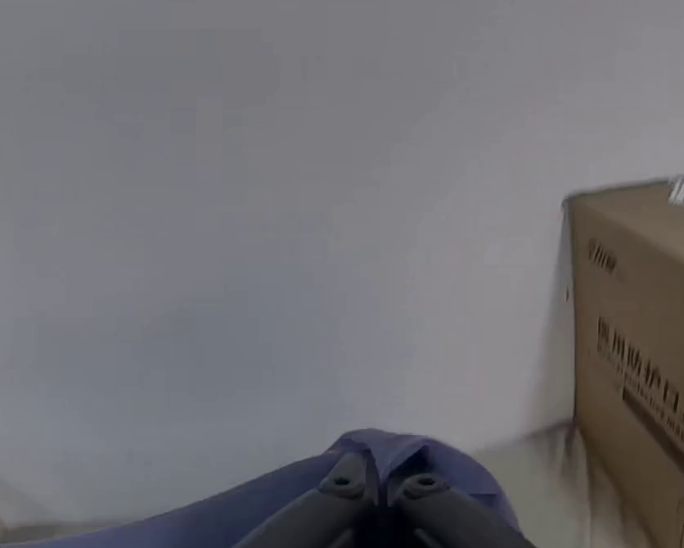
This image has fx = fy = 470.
Of point (x=174, y=413) and point (x=168, y=144), the one in front from the camera's view is point (x=168, y=144).
The distance from the camera to point (x=51, y=322) is 744mm.
Point (x=38, y=508) sits 908mm from the camera.
From the lens, point (x=105, y=203) is about 680mm away.
Measured point to point, point (x=174, y=413) and point (x=550, y=189) are 779mm apart.
